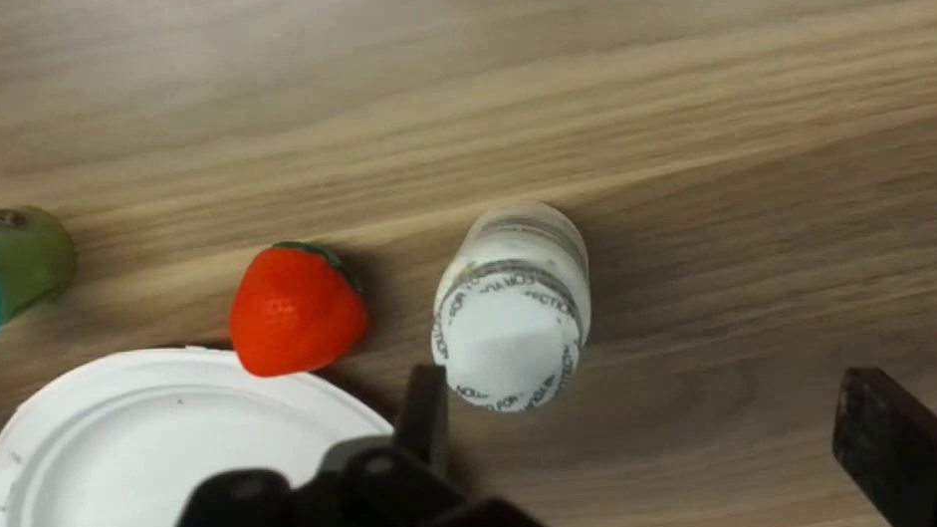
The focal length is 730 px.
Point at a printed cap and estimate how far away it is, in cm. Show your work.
Location: (509, 342)
Endpoints: (432, 337), (581, 337)
Size in the image = 581 - 432 = 149 px
Actual size ≈ 3.9 cm
Distance = focal length × actual size / size in the image = 730 × 3.9 / 149 = 19.1 cm
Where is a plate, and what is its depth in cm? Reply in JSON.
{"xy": [117, 467], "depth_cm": 31.4}
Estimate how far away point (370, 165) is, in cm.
26.5
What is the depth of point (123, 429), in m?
0.31
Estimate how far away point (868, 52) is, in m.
0.24
